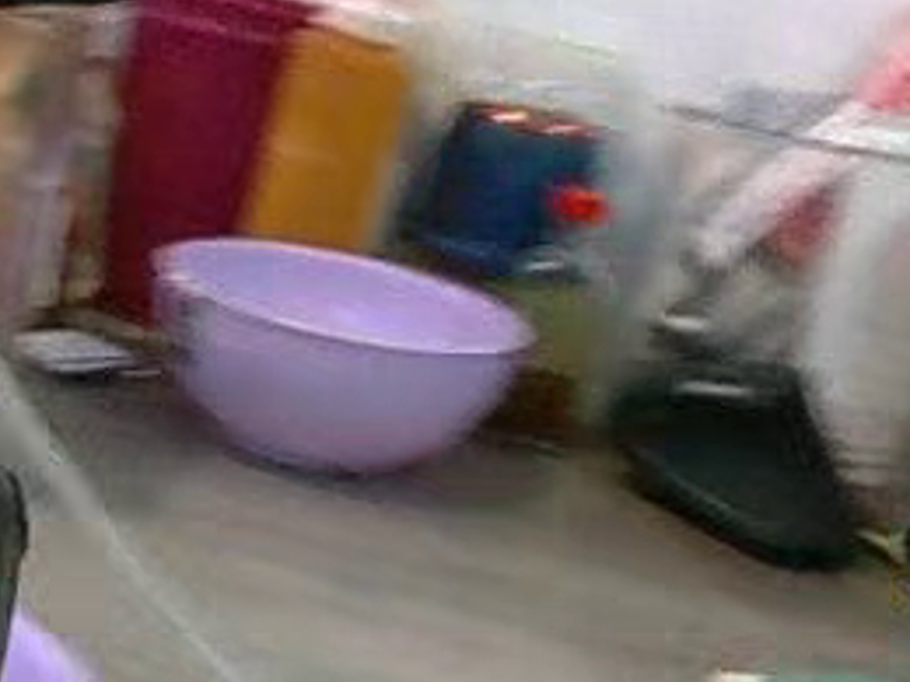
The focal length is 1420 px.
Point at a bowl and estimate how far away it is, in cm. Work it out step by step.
Position in the image: (323, 358)
Edges: (164, 334), (506, 391)
Apparent size = sqrt((506 - 164)^2 + (391 - 334)^2) = 347 px
Real size: about 12.5 cm
Distance from the camera = focal length * real size / apparent size = 1420 * 12.5 / 347 = 51.2 cm
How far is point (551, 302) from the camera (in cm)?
60.9
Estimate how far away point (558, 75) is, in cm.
62.0
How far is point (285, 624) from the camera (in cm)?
38.9
